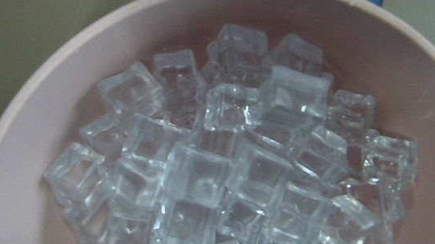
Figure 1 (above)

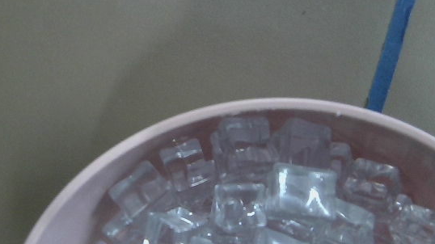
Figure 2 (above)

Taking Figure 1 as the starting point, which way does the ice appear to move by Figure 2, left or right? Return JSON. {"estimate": "right"}
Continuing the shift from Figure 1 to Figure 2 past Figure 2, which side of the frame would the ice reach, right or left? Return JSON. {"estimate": "right"}
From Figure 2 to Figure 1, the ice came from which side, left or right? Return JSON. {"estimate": "right"}
